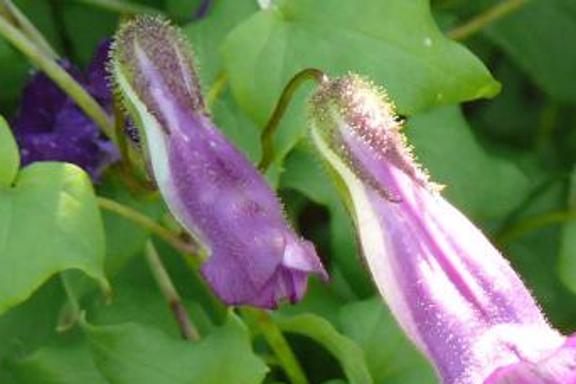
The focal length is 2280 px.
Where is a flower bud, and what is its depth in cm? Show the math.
Location: (206, 172)
Edge pixels: (125, 24), (277, 304)
Size in the image = sqrt((277 - 125)^2 + (304 - 24)^2) = 319 px
Real size ≈ 3.1 cm
Depth = focal length * real size / size in the image = 2280 * 3.1 / 319 = 22.2 cm
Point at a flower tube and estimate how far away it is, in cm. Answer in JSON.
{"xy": [475, 325], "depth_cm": 21.2}
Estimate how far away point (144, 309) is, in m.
0.26
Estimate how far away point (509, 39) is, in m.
0.30
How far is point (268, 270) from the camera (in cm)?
21.4
